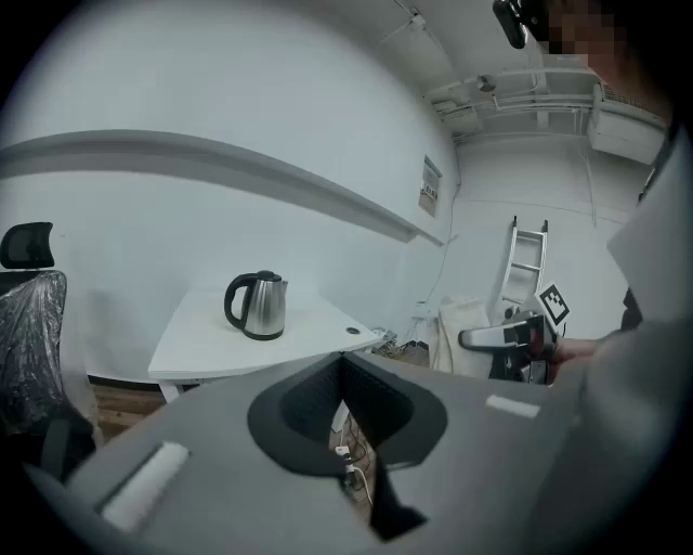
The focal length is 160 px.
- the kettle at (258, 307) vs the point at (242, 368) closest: The point at (242, 368)
